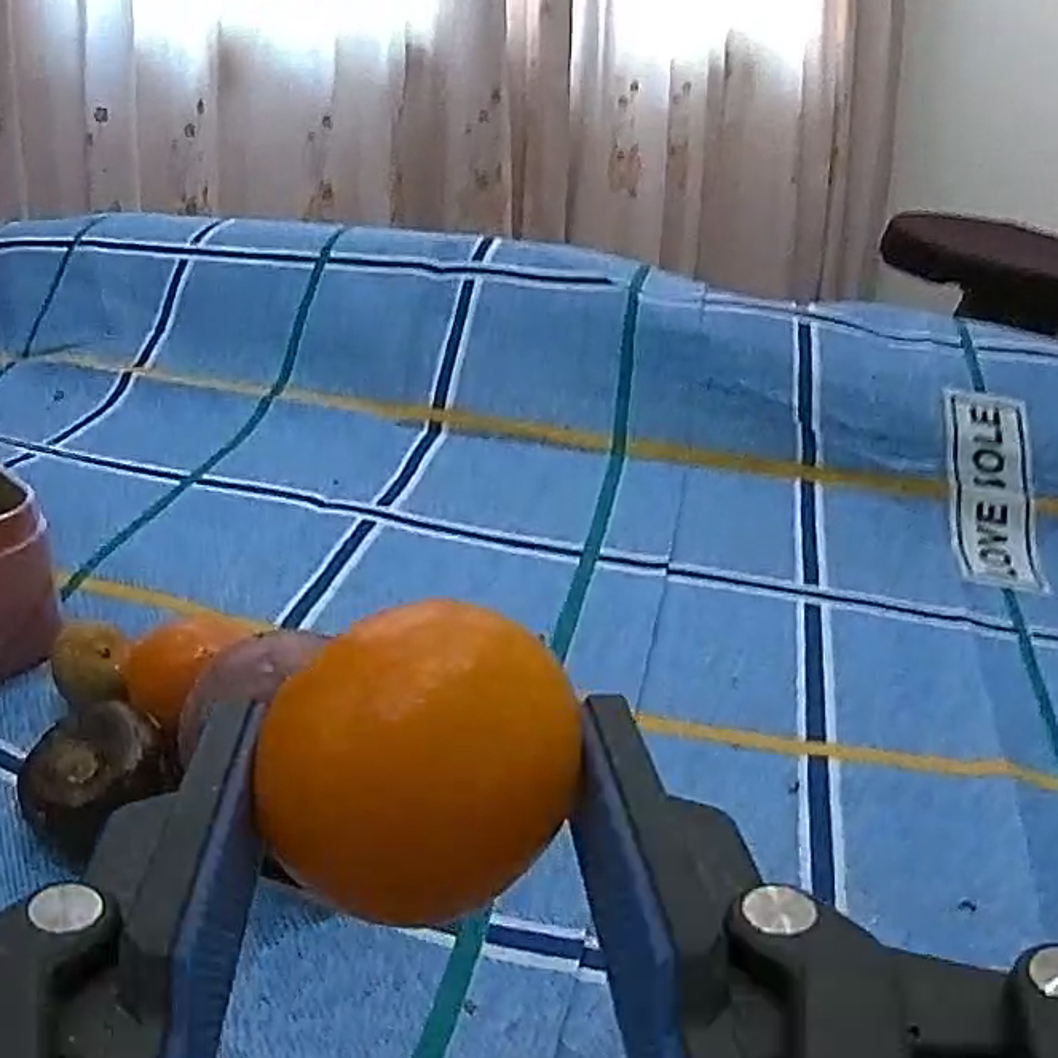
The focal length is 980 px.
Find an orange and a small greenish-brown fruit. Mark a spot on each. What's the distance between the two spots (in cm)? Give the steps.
Orange: at (414, 777), depth ≈ 9.8 cm
Small greenish-brown fruit: at (85, 663), depth ≈ 24.2 cm
Difference across the image ≈ 8.7 cm
Depth difference = 24.2 - 9.8 = 14.4 cm
Straight-line distance = √(difference across the image² + depth difference²) = √(8.7² + 14.4²) = 16.8 cm
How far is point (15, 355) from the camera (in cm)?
49.0
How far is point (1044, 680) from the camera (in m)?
0.253
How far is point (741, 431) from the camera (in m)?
0.377
